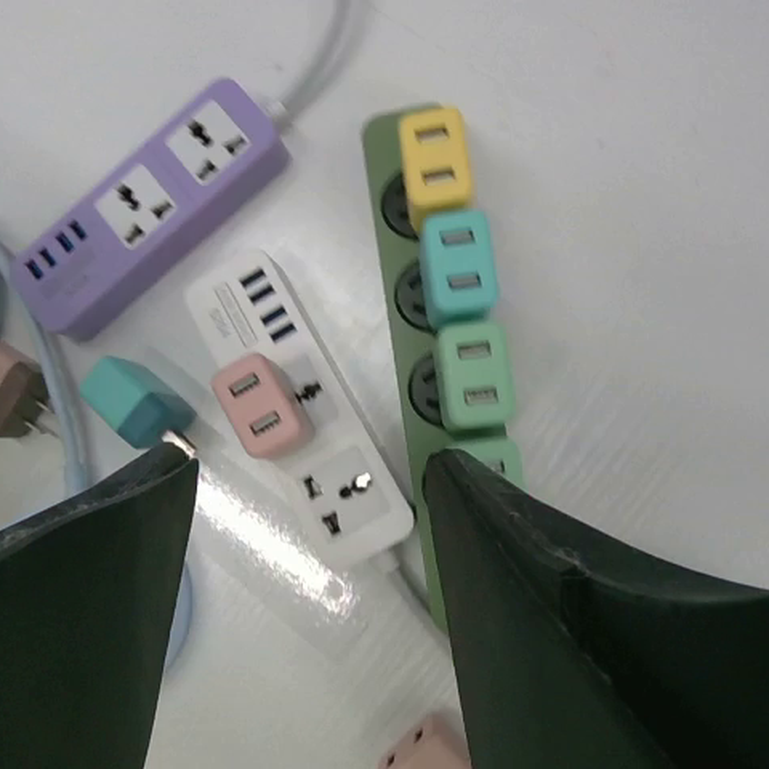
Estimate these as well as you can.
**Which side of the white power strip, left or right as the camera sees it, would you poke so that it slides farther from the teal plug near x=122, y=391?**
left

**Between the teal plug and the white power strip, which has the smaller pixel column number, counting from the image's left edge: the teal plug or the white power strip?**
the teal plug

